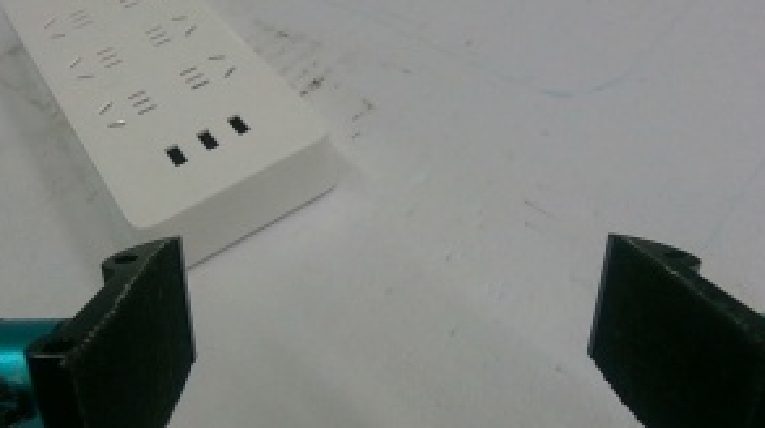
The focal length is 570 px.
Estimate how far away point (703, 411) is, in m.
0.083
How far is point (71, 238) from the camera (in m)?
0.243
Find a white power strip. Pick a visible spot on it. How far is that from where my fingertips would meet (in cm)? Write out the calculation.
Where the fingertips would meet: at (391, 335), depth: about 11.2 cm
White power strip: at (202, 137), depth: about 22.7 cm
Forward = object depth - fingertip depth = 22.7 - 11.2 = 11.5 cm
Right of the fingertips: about -6.7 cm
Down from the fingertips: about -7.3 cm
Distance = sqrt(forward^2 + right^2 + down^2) = sqrt(11.5^2 + (-6.7)^2 + (-7.3)^2) = 15.2 cm
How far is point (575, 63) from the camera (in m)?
0.279
